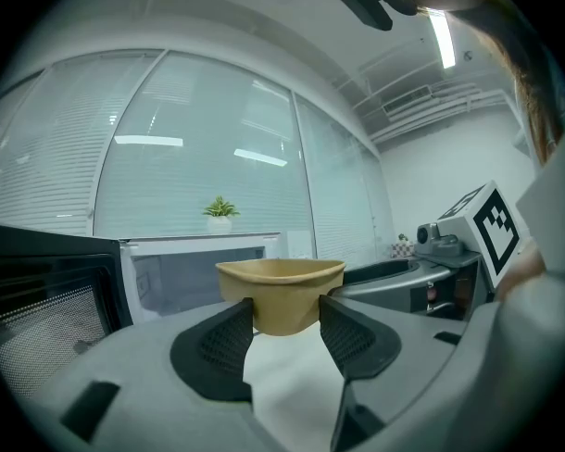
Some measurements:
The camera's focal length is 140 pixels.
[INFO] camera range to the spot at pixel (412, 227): 1.923 m
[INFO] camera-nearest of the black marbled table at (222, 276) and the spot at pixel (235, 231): No black marbled table in view
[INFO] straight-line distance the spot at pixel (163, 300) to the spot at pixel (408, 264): 0.615 m
